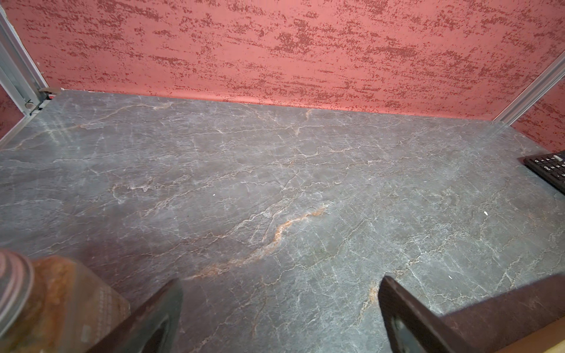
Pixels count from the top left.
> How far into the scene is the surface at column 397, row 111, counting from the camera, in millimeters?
The camera is 548 mm from the surface at column 397, row 111.
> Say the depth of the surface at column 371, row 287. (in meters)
Roughly 0.209 m from the viewpoint.
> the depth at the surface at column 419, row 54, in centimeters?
I'd say 44.1 cm.
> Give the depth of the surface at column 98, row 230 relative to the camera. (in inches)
Looks like 7.6 in.
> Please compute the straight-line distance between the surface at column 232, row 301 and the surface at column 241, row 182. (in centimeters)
Close to 13.2 cm.
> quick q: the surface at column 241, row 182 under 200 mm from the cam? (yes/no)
no
